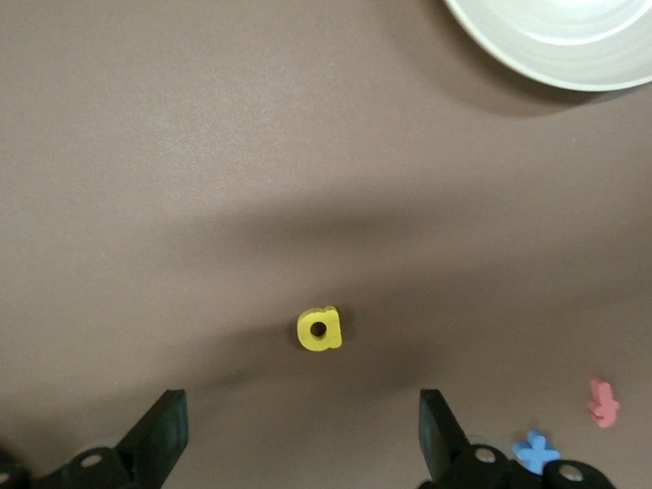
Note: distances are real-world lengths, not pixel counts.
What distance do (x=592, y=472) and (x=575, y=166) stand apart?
7.66 inches

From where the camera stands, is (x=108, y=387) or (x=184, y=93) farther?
(x=108, y=387)

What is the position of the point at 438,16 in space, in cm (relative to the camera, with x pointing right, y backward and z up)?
(5.9, -21.2, 12.6)

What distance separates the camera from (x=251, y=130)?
8.37 inches

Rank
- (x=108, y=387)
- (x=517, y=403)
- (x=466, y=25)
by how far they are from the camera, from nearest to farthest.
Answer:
1. (x=466, y=25)
2. (x=108, y=387)
3. (x=517, y=403)

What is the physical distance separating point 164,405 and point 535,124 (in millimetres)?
237

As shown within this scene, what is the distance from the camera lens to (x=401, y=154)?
0.223m

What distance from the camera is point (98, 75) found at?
200 mm

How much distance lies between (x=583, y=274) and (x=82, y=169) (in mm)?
301

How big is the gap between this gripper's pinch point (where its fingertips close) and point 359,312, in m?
0.082

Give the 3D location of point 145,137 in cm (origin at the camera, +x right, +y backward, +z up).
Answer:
(-9.7, -20.8, 5.9)

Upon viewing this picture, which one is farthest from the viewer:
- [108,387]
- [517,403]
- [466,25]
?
[517,403]

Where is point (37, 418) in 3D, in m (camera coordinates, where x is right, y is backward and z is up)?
(-0.171, -0.229, -0.099)

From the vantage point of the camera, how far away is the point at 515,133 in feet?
0.749

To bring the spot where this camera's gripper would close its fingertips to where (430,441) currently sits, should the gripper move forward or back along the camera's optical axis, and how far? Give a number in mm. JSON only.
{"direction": "back", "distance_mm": 33}

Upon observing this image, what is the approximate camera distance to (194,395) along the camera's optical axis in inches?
9.30

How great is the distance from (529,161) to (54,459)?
33.4 centimetres

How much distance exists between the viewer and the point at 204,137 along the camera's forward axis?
211 mm

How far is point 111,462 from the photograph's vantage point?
0.103 metres

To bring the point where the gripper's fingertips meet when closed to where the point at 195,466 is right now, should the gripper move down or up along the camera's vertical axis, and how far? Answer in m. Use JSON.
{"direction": "down", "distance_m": 0.073}

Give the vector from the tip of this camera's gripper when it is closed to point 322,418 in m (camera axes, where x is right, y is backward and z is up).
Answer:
(0.006, -0.083, -0.044)

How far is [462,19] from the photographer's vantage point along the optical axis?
194 millimetres

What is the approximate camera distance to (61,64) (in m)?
0.197

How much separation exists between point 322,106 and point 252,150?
4.5 cm

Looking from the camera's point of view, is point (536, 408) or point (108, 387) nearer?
point (108, 387)

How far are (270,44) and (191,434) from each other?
0.230 metres

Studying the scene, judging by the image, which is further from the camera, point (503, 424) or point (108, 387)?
point (503, 424)
